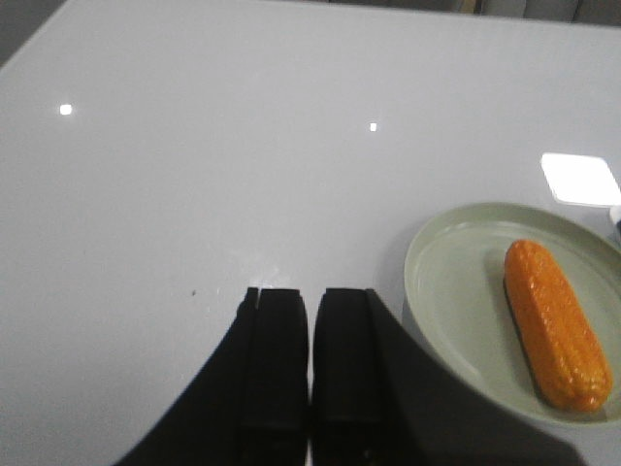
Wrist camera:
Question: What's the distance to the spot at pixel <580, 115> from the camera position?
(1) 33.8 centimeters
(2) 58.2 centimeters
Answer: (2)

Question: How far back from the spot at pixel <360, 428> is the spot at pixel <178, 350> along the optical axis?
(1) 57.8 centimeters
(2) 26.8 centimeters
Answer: (2)

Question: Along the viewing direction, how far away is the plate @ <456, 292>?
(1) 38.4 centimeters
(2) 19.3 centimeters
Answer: (1)

